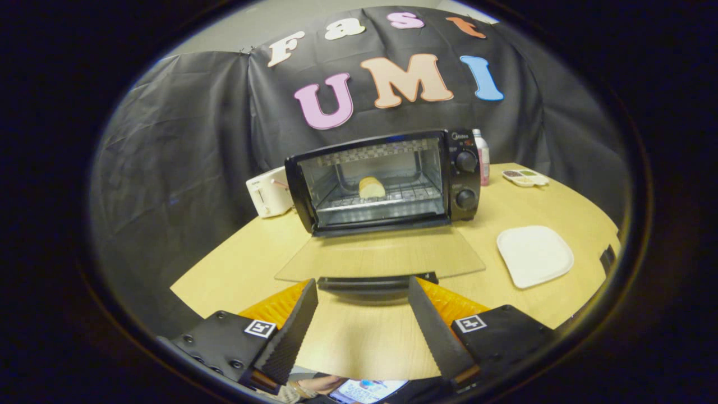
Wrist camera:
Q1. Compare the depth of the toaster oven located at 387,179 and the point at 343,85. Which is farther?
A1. the point at 343,85

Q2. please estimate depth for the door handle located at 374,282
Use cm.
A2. 18.8 centimetres

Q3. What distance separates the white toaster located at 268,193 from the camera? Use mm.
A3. 567 millimetres

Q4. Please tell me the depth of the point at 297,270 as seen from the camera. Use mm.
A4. 286 millimetres

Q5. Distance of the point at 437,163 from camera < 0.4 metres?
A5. yes

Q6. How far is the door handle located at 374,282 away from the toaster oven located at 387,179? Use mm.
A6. 391 millimetres

